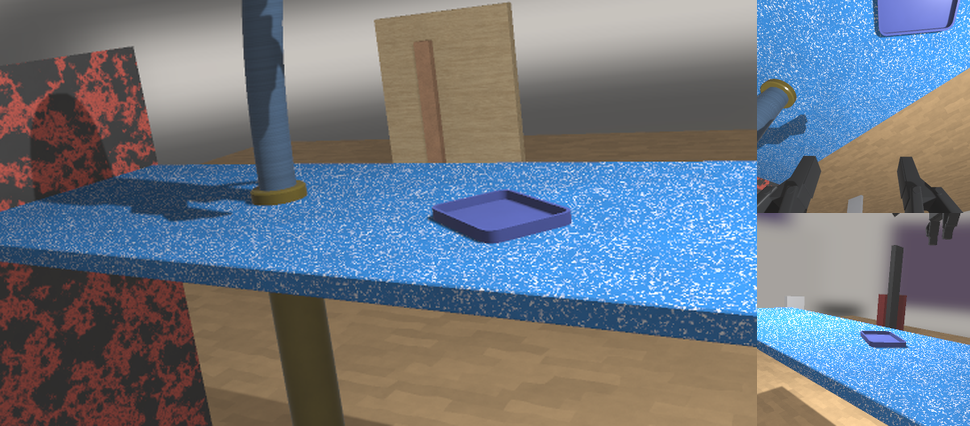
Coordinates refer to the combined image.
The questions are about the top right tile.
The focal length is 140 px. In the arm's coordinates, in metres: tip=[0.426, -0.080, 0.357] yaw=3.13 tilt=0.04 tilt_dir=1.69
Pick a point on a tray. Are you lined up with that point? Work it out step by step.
Tray: pixel (916, 15)
Where the gripper would land: (867, 57)
Error right in the image ≈ 0.106 m
Error up in the image ≈ 0.088 m
Image right, in the arm's axes = (cos(yaw), sin(yaw)) = (cos(3.13), sin(3.13)) = (-1.000, 0.012)
Image up, in the arm's axes = (-sin(yaw), cos(yaw)) = (-0.012, -1.000)
Move = error right · image right + error up · image up = 0.106 · (-1.000, 0.012) + 0.088 · (-0.012, -1.000) = (-0.107, -0.087) m
Goal = tip + move = (0.426, -0.080) + (-0.107, -0.087) = (0.319, -0.167) m
Length of the move = √((-0.107)² + (-0.087)²) = 0.138 m
Lined up (within 0.02 m)? 0.138 ≥ 0.02, so no
